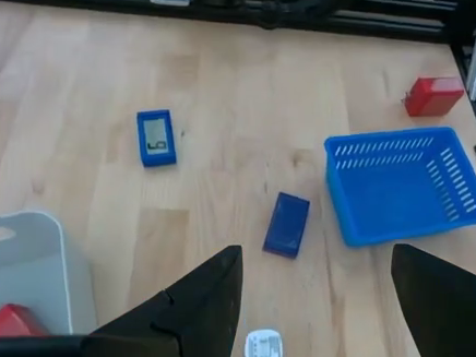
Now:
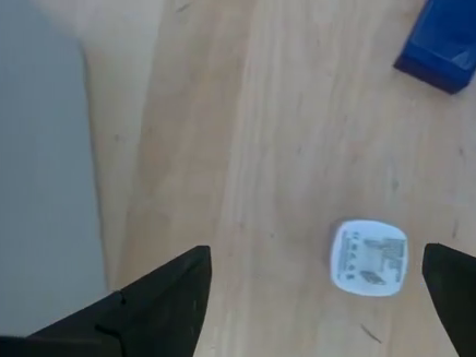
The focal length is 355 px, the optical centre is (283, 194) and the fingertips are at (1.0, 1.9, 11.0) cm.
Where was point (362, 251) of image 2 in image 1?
[259, 346]
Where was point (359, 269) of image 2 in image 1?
[259, 356]
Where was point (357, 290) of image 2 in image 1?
out of view
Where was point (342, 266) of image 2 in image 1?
out of view
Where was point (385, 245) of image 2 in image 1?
[270, 340]
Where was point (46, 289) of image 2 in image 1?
out of view
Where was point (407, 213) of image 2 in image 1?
[283, 324]
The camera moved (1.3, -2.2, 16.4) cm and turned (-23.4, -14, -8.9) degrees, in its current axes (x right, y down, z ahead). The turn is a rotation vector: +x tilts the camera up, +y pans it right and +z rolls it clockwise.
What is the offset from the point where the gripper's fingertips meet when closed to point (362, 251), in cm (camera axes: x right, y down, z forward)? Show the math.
Same point in image 1: (259, 346)
Lens distortion: small
Corrected for the turn = (259, 346) rotated by (23.4, 14, 8.9) degrees = (335, 195)
Disparity in y = 195 - 251 = -56 px
Pixels from centre = 195 - 194 = 1 px
Depth = (focal length * move down - pixels from centre * move ahead) / disparity = (355 * (-2.2) - 1 * 16.4) / (-56) = (-781 - 16.4) / (-56) = -797.4 / (-56) = 14.2 cm
Right of the camera = (x - centre x) * depth / focal length = (362 - 283) * 14.2 / 355 = 3.2 cm
Down from the camera = (y - centre y) * depth / focal length = (251 - 194) * 14.2 / 355 = 2.3 cm
From the fingertips = (right, down, depth) - fingertips = (3.2, 2.3, 14.2) - (1.0, 1.9, 11.0) = (2.2, 0.4, 3.2) cm
Would closing now pinch that exact spot? no
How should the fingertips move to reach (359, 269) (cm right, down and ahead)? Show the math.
Same point in image 1: (259, 356)
Lens distortion: small
Corrected for the turn = (259, 356) rotated by (23.4, 14, 8.9) degrees = (333, 203)
Disparity in y = 203 - 269 = -66 px
Pixels from centre = 203 - 194 = 9 px
Depth = (focal length * move down - pixels from centre * move ahead) / disparity = (355 * (-2.2) - 9 * 16.4) / (-66) = (-781 - 147.6) / (-66) = -928.6 / (-66) = 14.1 cm
Right of the camera = (x - centre x) * depth / focal length = (359 - 283) * 14.1 / 355 = 3.0 cm
Down from the camera = (y - centre y) * depth / focal length = (269 - 194) * 14.1 / 355 = 3.0 cm
From the fingertips = (right, down, depth) - fingertips = (3.0, 3.0, 14.1) - (1.0, 1.9, 11.0) = (2.0, 1.1, 3.1) cm
Would closing now pinch that exact spot? no
